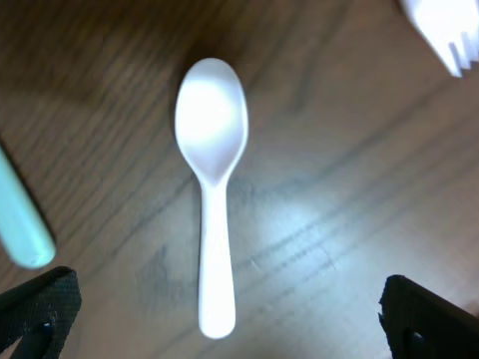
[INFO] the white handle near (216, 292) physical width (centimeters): 1.7
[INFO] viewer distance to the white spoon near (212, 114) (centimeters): 14.4
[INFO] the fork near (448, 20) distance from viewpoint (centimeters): 14.2
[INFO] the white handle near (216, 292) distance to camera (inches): 7.2
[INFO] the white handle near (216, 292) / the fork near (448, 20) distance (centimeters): 17.5
